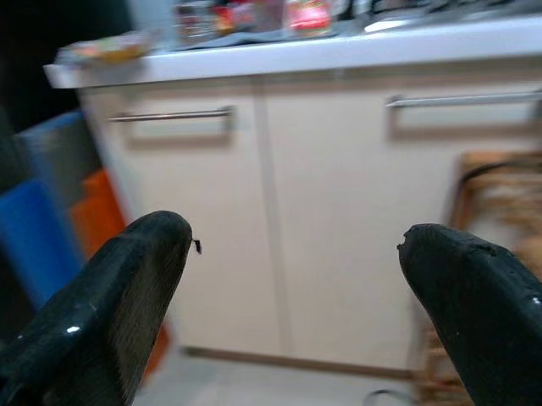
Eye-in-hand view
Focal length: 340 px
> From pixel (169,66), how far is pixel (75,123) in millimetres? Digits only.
195
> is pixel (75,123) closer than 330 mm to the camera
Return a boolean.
False
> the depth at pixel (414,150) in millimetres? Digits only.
511
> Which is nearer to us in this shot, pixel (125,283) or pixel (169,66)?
pixel (125,283)
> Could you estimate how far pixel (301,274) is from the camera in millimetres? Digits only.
688
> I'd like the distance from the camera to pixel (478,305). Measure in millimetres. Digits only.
69
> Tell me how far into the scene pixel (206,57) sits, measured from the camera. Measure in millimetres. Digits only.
510
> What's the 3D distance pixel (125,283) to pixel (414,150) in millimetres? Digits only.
515
